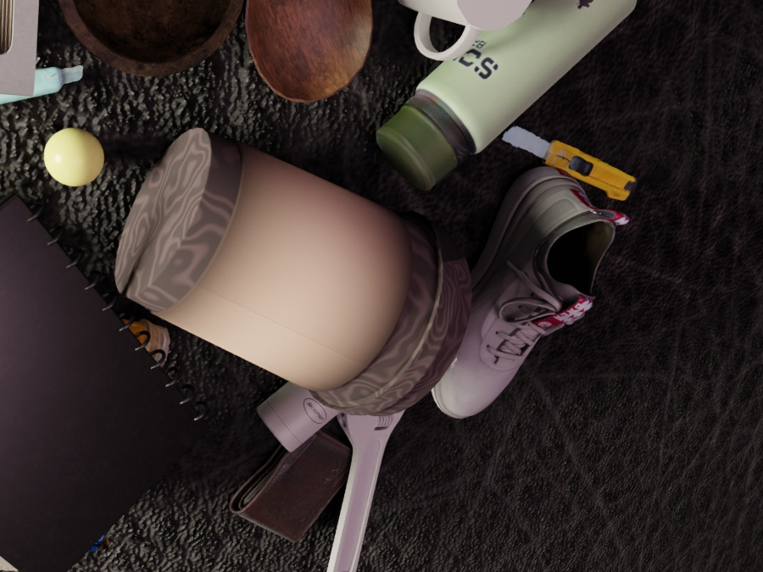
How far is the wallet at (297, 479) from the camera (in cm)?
78.8
